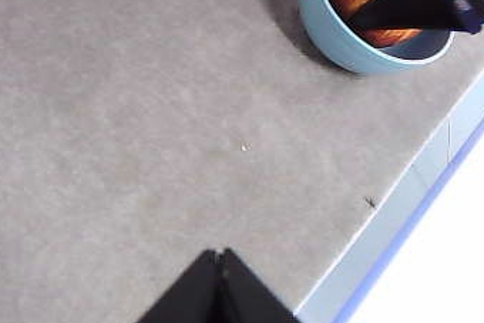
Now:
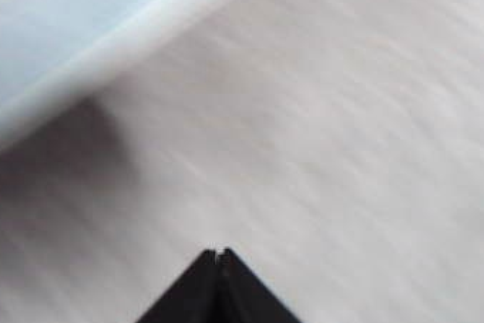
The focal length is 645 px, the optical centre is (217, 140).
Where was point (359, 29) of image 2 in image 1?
[132, 59]
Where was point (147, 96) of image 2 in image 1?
[24, 86]
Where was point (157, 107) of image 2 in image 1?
[29, 91]
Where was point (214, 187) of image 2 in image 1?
[61, 126]
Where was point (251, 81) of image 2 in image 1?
[77, 81]
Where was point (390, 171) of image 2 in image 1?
[158, 123]
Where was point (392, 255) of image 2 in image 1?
[164, 163]
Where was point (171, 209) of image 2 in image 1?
[39, 136]
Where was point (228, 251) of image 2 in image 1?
on the gripper
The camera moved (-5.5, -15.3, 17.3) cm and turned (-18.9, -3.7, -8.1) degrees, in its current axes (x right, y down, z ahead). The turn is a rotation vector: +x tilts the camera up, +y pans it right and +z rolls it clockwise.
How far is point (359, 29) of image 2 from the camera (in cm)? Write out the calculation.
Match in image 1: (132, 59)
Lens distortion: small
With the camera's turn undone = (132, 59) rotated by (18.9, 3.7, 8.1) degrees = (197, -183)
Shift in y = -183 - 29 = -212 px
Pixels from centre = -183 - 140 = -323 px
Depth = (focal length * move down - pixels from centre * move ahead) / shift = (645 * (-15.3) - (-323) * 17.3) / (-212) = (-9868.5 - (-5587.9)) / (-212) = -4280.6 / (-212) = 20.2 cm
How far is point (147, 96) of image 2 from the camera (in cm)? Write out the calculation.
Match in image 1: (24, 86)
Lens distortion: small
With the camera's turn undone = (24, 86) rotated by (18.9, 3.7, 8.1) degrees = (79, -166)
Shift in y = -166 - 96 = -262 px
Pixels from centre = -166 - 140 = -306 px
Depth = (focal length * move down - pixels from centre * move ahead) / shift = (645 * (-15.3) - (-306) * 17.3) / (-262) = (-9868.5 - (-5293.8)) / (-262) = -4574.7 / (-262) = 17.5 cm
